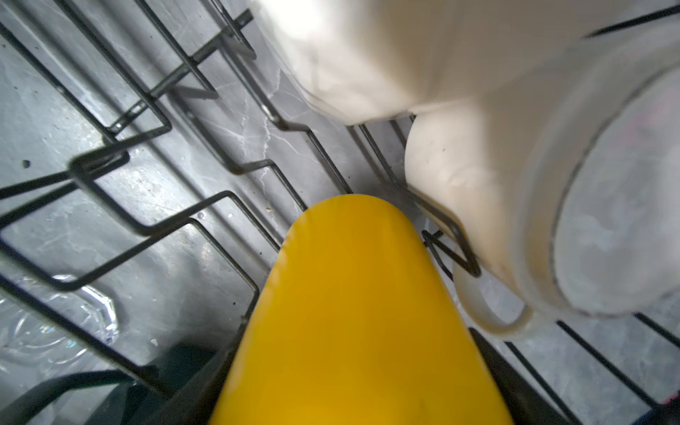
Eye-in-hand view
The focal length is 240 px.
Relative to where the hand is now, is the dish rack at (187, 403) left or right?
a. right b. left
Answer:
b
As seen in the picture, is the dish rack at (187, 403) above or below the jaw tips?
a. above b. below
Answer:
b
